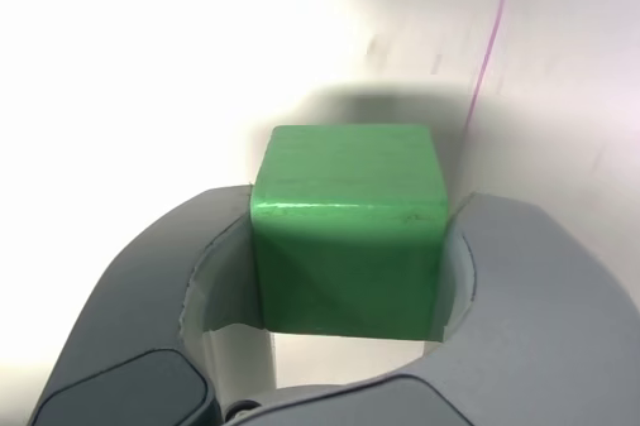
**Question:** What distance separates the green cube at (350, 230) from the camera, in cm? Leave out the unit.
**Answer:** 9.9

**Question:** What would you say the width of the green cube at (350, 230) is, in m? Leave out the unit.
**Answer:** 0.038

